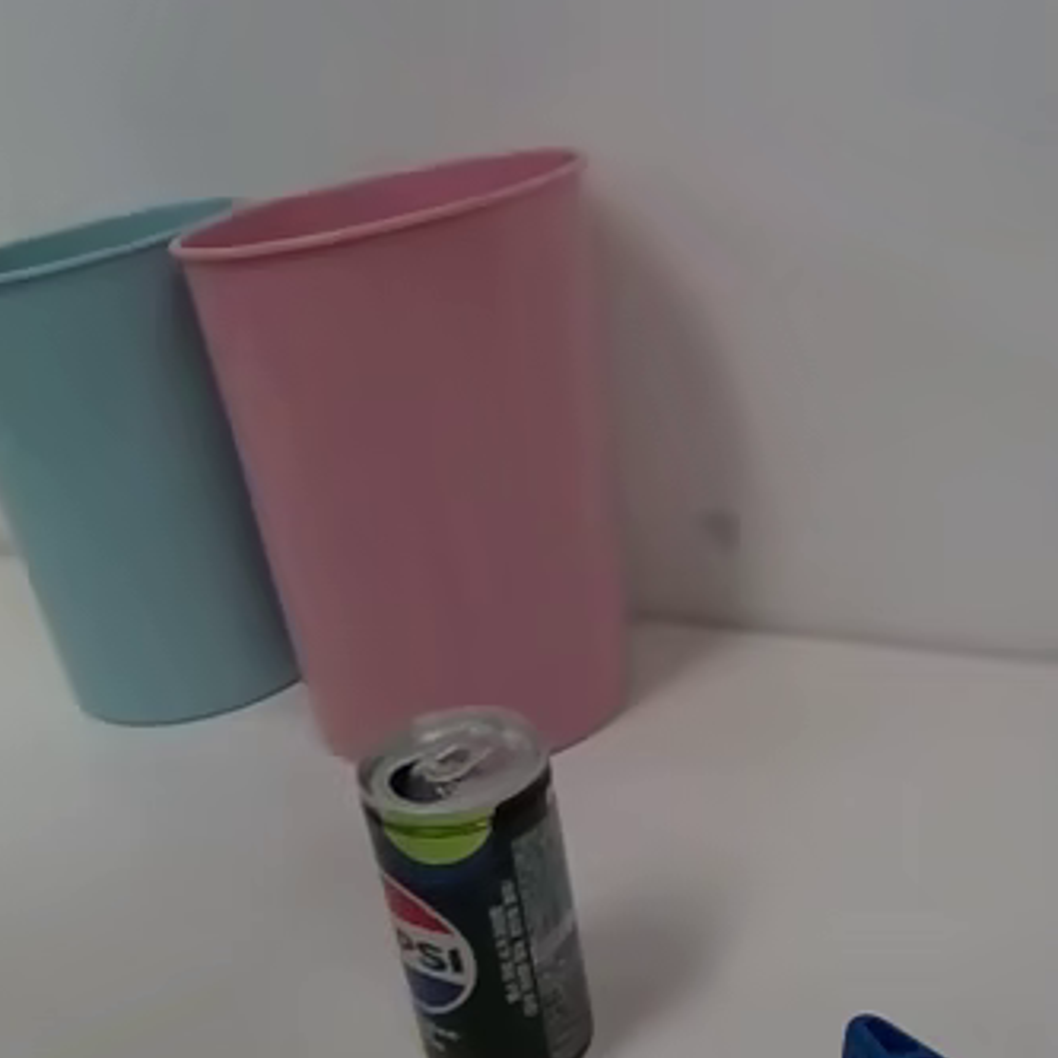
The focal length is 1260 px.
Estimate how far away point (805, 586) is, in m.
0.559
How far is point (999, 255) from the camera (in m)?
0.449
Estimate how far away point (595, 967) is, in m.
0.404
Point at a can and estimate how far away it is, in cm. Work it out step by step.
Location: (474, 913)
Endpoints: (392, 918), (571, 887)
Size in pixels = sqrt((571 - 392)^2 + (918 - 887)^2) = 182 px
Actual size ≈ 4.9 cm
Depth = focal length * actual size / size in pixels = 1260 * 4.9 / 182 = 33.9 cm
